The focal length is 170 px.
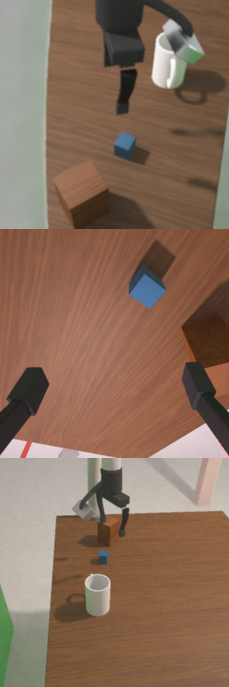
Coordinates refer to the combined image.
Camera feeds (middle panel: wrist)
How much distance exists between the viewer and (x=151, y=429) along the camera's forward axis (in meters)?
0.476

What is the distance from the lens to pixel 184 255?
19.5 centimetres

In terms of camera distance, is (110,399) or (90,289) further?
(110,399)

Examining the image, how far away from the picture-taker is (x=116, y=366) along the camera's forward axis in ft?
1.061

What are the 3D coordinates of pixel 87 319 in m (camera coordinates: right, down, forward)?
(-0.042, -0.036, 0.263)

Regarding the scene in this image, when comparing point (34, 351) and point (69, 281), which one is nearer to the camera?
point (69, 281)

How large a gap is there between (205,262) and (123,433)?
0.484 metres

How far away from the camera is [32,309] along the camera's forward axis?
25.9 cm

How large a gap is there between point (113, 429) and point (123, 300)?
39.9cm

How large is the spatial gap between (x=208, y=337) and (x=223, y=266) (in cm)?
9.1

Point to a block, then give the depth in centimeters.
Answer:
[146,287], 18.7 centimeters

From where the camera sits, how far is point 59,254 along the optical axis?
8.21 inches

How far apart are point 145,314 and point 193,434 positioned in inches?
98.44

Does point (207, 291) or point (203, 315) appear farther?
point (203, 315)

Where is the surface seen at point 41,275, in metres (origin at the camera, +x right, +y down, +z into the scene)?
(-0.094, -0.088, 0.227)

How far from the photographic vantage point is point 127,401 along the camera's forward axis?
0.393 m

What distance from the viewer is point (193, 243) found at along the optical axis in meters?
0.187

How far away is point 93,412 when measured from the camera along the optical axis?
0.435 meters
